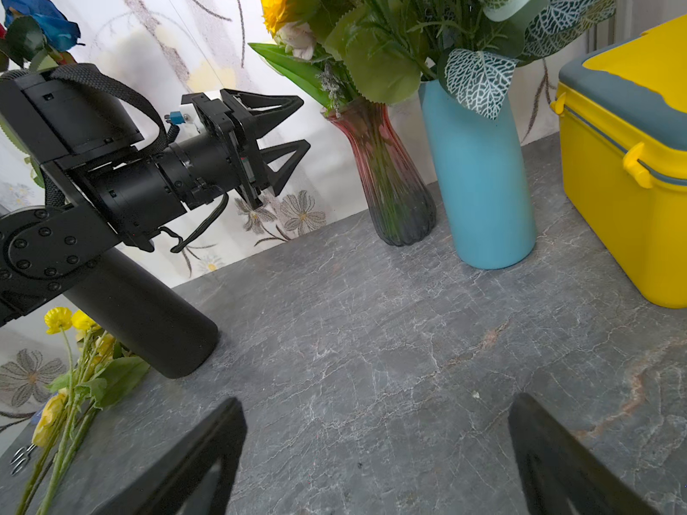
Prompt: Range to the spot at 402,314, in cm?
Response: 37.2

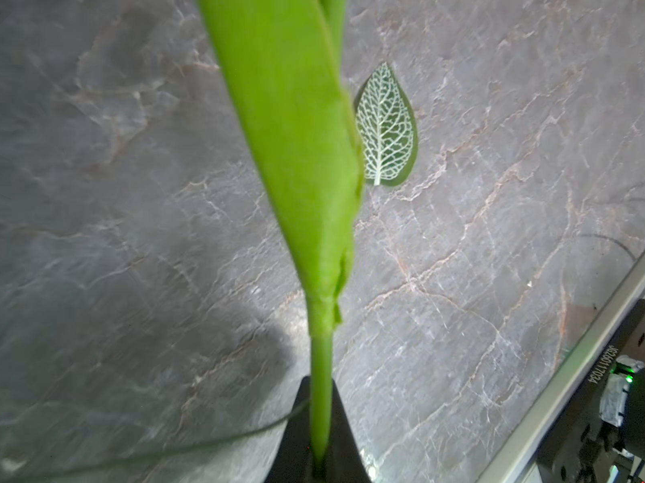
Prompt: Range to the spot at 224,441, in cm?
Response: 10.0

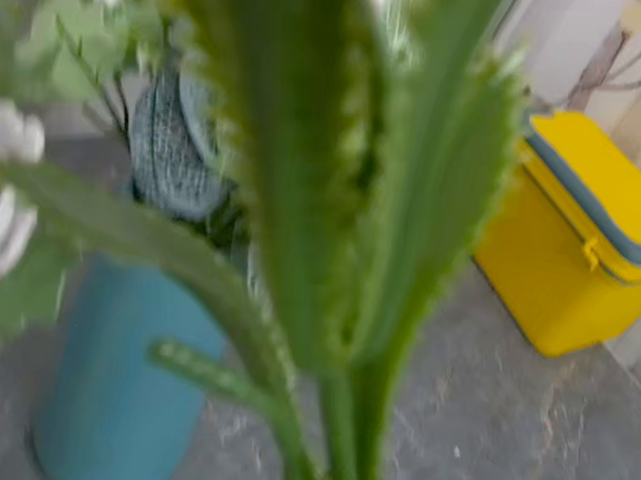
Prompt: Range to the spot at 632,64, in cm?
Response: 71.7

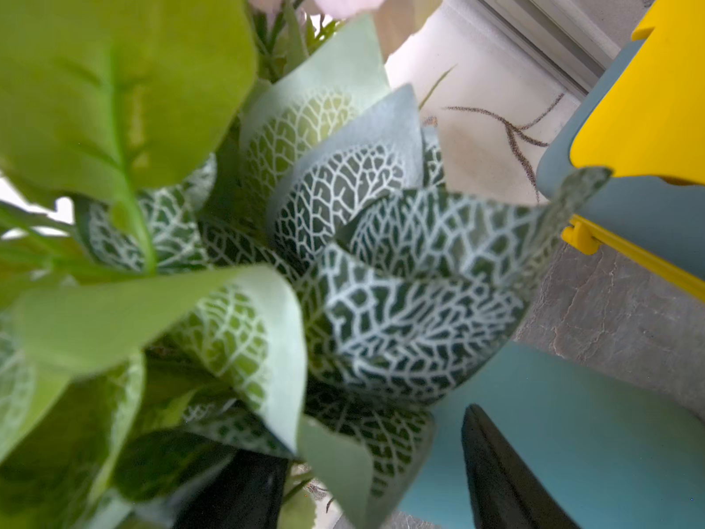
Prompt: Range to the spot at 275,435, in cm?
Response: 6.2

